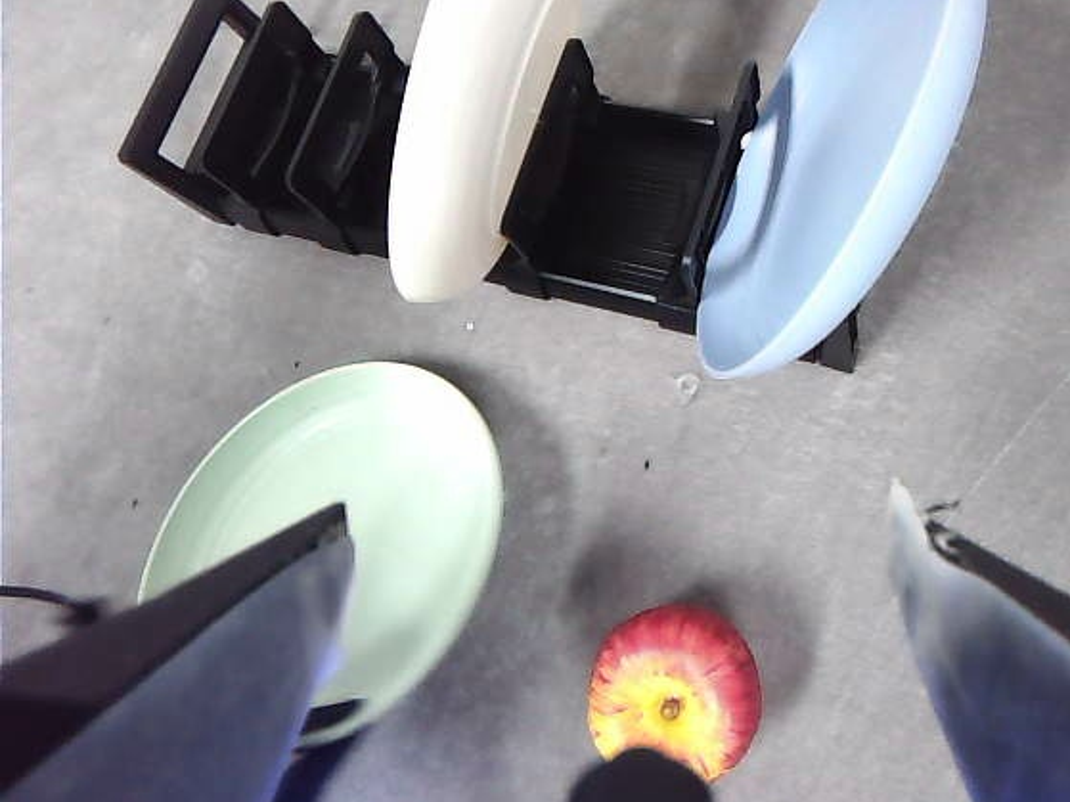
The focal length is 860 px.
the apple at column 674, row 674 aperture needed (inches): 2.6
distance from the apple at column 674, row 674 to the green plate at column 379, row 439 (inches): 8.5
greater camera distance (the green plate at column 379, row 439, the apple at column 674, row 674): green plate
